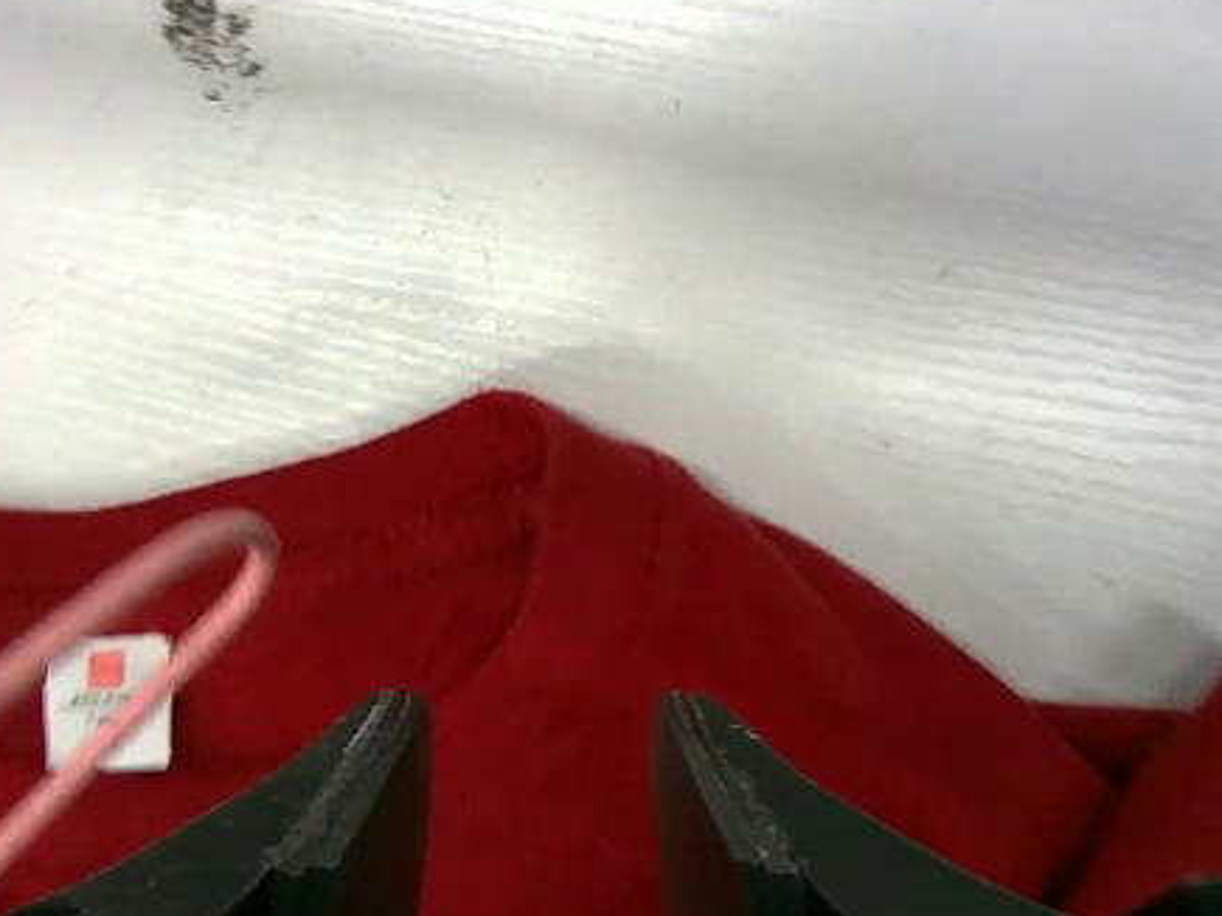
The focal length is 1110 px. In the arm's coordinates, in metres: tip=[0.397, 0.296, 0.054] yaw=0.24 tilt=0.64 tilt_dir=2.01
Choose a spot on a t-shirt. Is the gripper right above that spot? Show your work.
T-shirt: pixel (501, 560)
Where the gripper would land: (573, 639)
Offset right in the picture ≈ -0.014 m
Offset up in the picture ≈ 0.012 m
Picture right, in the arm's axes = (cos(yaw), sin(yaw)) = (cos(0.24), sin(0.24)) = (0.971, 0.238)
Picture up, in the arm's axes = (-sin(yaw), cos(yaw)) = (-0.238, 0.971)
Move = offset right × picture right + offset up × picture up = -0.014 × (0.971, 0.238) + 0.012 × (-0.238, 0.971) = (-0.016, 0.008) m
Goal = tip + move = (0.397, 0.296) + (-0.016, 0.008) = (0.381, 0.304) m
Distance to move = √((-0.016)² + 0.008²) = 0.018 m
Lined up (within 0.02 m)? 0.018 < 0.02, so yes
